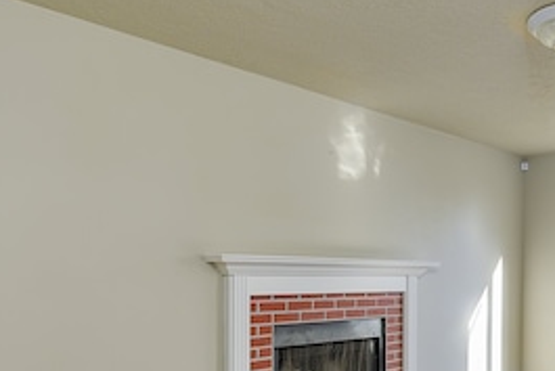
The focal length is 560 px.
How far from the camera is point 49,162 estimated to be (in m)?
2.83

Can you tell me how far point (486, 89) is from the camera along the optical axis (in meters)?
3.49

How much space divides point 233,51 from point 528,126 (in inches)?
94.1

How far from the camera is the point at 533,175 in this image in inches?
203

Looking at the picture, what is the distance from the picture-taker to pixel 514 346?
195 inches

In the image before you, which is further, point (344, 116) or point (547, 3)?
point (344, 116)

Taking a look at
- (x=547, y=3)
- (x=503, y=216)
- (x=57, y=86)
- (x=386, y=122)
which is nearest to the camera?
(x=547, y=3)

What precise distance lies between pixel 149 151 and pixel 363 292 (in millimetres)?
1666

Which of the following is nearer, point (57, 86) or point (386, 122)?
point (57, 86)

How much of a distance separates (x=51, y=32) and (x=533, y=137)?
3524mm

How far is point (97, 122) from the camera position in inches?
117

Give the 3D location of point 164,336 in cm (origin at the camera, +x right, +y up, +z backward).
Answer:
(-57, -80, -302)

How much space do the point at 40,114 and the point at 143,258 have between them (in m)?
0.79

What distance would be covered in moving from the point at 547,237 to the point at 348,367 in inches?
98.0

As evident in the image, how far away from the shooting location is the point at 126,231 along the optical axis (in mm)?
2987

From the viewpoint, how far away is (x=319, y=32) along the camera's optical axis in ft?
9.55

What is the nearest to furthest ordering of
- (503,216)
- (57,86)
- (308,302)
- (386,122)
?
(57,86) → (308,302) → (386,122) → (503,216)

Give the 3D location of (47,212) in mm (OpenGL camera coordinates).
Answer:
(-1006, -151, -2791)

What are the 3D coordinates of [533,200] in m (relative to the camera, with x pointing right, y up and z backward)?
(2.47, -0.14, -5.13)

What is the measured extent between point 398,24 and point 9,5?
171 cm

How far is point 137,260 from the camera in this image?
300 centimetres

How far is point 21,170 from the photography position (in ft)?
9.07
